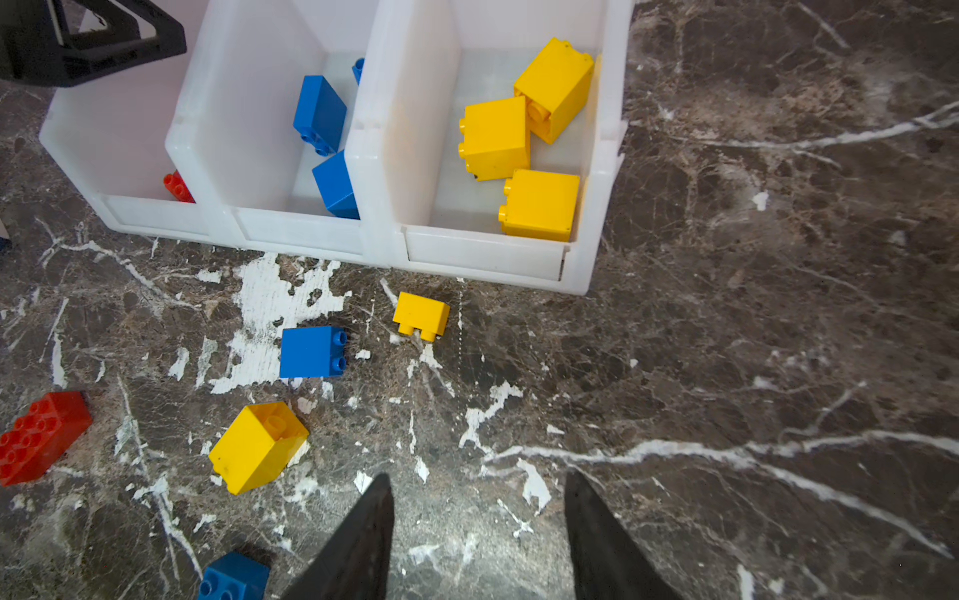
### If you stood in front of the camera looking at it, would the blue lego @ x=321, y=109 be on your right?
yes

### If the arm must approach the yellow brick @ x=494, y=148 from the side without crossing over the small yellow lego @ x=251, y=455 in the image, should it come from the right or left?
right

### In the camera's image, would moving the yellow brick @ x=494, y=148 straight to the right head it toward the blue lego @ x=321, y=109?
no

